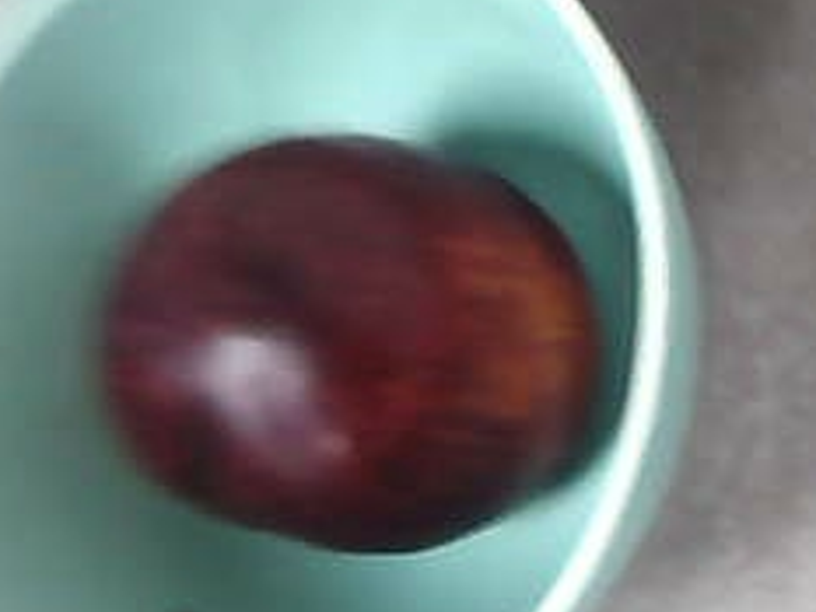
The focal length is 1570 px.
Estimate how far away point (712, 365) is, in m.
0.236
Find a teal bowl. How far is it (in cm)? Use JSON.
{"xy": [253, 1], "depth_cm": 22.4}
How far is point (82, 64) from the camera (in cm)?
22.1
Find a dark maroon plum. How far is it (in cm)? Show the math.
Location: (348, 323)
Edges: (121, 270), (585, 419)
Apparent size = √((585 - 121)² + (419 - 270)²) = 487 px
True size ≈ 6.6 cm
Distance from the camera = focal length × true size / apparent size = 1570 × 6.6 / 487 = 21.3 cm
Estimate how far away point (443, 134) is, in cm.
24.5
